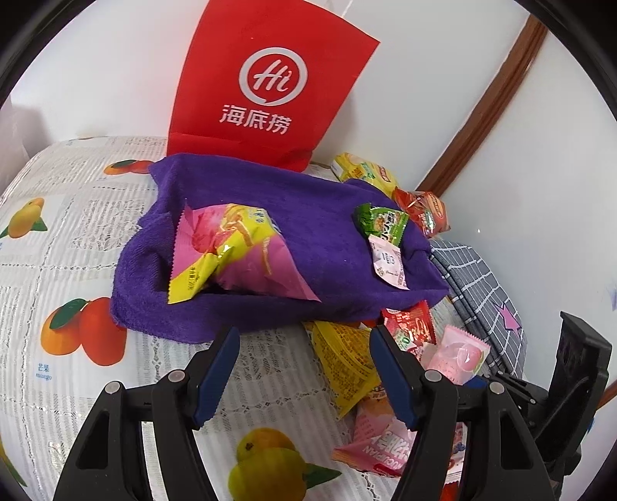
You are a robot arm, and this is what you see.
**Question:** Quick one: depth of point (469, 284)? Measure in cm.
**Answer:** That's 34.3 centimeters.

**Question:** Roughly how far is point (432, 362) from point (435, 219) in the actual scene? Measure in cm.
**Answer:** ~37.4 centimeters

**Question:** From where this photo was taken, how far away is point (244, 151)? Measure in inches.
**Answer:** The camera is 11.9 inches from point (244, 151).

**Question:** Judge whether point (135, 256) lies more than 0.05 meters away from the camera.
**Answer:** yep

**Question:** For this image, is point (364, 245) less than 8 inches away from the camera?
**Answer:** nope

